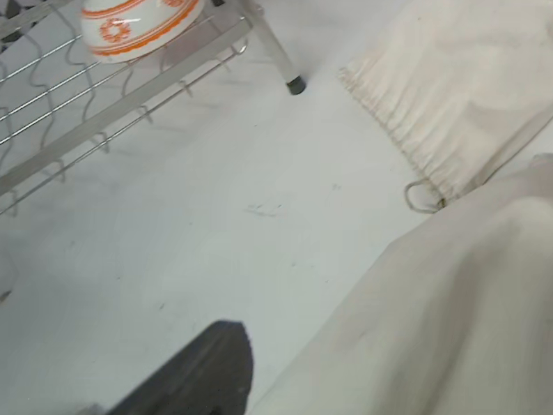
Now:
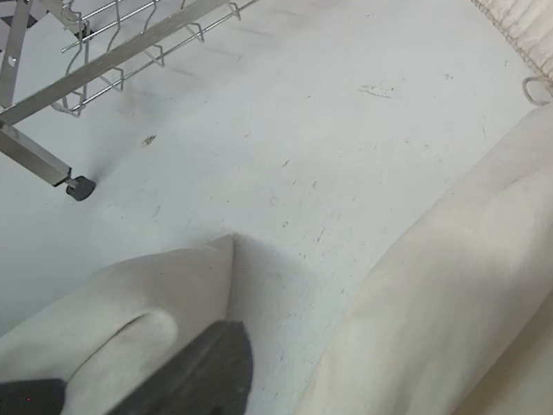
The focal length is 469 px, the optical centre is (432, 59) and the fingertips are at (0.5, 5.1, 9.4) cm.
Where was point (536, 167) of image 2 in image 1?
[381, 317]
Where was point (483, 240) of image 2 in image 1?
[328, 406]
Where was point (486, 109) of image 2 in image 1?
[372, 219]
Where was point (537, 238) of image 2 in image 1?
[380, 394]
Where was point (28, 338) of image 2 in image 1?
out of view
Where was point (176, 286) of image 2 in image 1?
out of view
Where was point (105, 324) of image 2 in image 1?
out of view
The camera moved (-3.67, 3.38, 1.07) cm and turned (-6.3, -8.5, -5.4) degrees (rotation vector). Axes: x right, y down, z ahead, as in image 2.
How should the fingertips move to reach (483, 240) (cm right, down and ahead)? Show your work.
Match in image 1: (328, 406)
Lens distortion: small
Corrected for the turn = (328, 406) rotated by (6.3, 8.5, 5.4) degrees = (377, 318)
Shift in x = 377 - 483 = -106 px
Pixels from centre = 377 - 432 = -55 px
Depth = (focal length · move right - pixels from centre · move ahead) / shift = (469 · (-3.67) - (-55) · 1.07) / (-106) = (-1721.23 - (-58.85)) / (-106) = -1662.38 / (-106) = 15.7 cm
Right of the camera ≈ 1.7 cm
Down from the camera ≈ 5.6 cm
Offset = (right, down, depth) - fingertips = (1.7, 5.6, 15.7) - (0.5, 5.1, 9.4) = (1.2, 0.5, 6.3) cm
Would closing now pinch that exact spot? no
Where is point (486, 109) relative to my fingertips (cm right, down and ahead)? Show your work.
Match in image 1: (372, 219)
Lens distortion: small
Corrected for the turn = (372, 219) rotated by (6.3, 8.5, 5.4) degrees = (431, 159)
Shift in x = 431 - 486 = -55 px
Pixels from centre = 431 - 432 = -1 px
Depth = (focal length · move right - pixels from centre · move ahead) / shift = (469 · (-3.67) - (-1) · 1.07) / (-55) = (-1721.23 - (-1.07)) / (-55) = -1720.16 / (-55) = 31.3 cm
Right of the camera ≈ 3.6 cm
Down from the camera ≈ 3.1 cm
Offset = (right, down, depth) - fingertips = (3.6, 3.1, 31.3) - (0.5, 5.1, 9.4) = (3.1, -2.0, 21.9) cm
Would closing now pinch that exact spot? no
